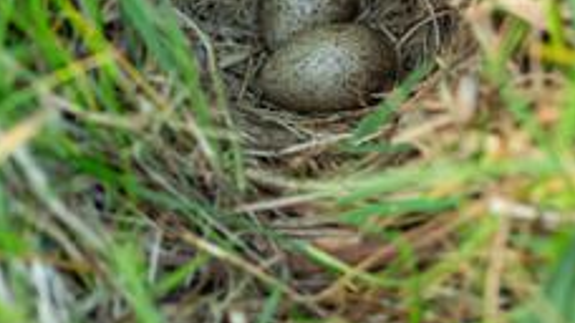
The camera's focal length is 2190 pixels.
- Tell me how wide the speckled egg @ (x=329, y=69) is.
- 0.5 inches
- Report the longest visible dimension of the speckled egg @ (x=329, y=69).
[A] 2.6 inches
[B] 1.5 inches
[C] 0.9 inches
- C
